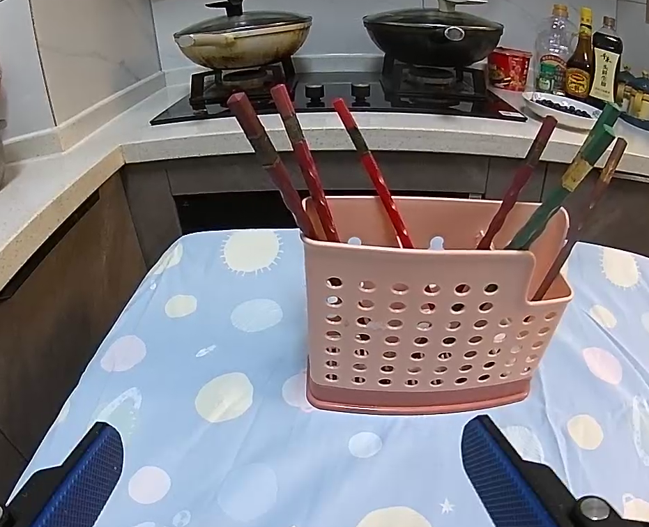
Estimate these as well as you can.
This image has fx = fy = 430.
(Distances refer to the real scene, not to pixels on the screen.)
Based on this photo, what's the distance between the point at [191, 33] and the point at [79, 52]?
255 millimetres

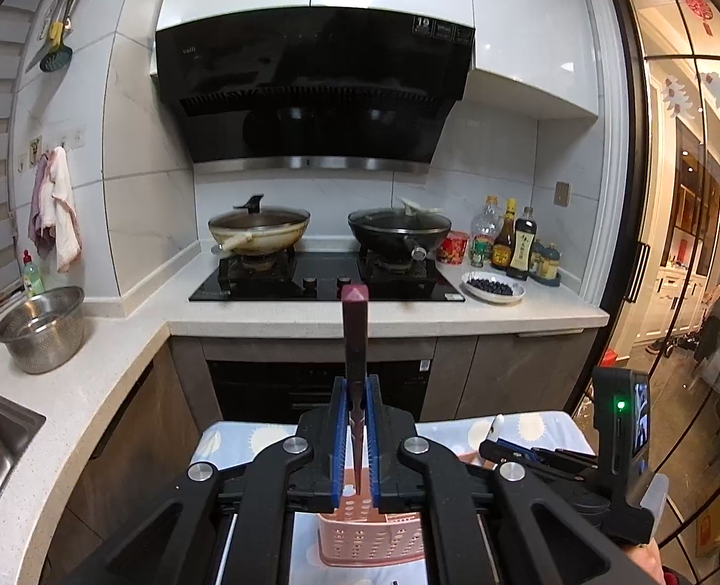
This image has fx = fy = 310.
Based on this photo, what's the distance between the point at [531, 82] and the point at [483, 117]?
417 millimetres

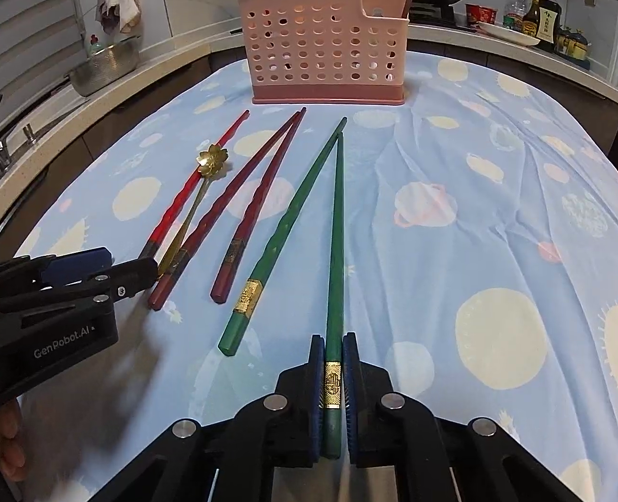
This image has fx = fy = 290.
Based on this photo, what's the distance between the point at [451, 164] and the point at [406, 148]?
41 millimetres

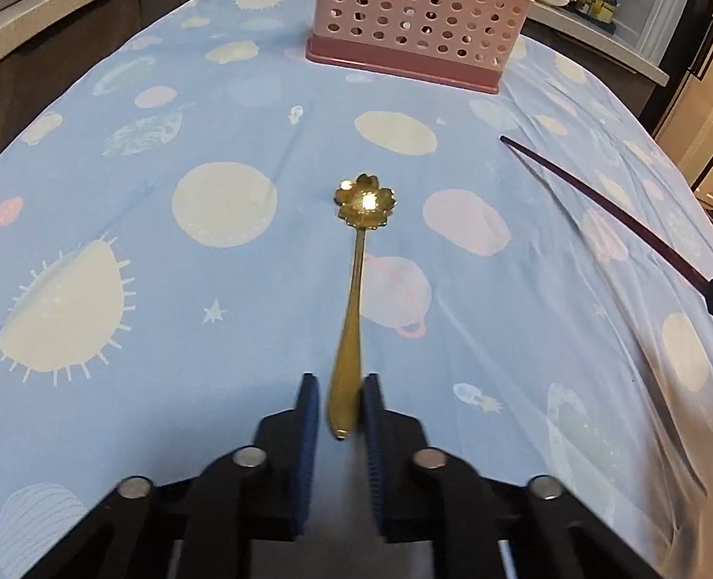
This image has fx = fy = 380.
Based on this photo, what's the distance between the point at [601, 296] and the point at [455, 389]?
115 millimetres

